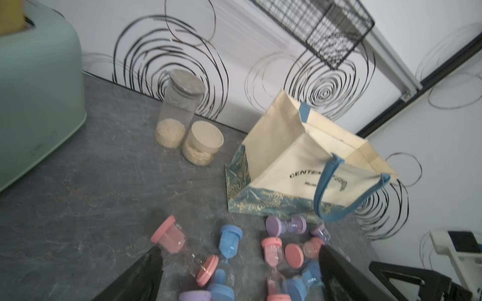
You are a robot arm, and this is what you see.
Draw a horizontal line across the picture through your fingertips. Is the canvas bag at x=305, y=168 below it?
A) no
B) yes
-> A
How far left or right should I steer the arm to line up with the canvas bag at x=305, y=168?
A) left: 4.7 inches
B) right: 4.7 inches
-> B
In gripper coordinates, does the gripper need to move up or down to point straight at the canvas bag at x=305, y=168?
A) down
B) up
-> A
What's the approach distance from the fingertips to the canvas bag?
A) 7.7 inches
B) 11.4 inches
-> A
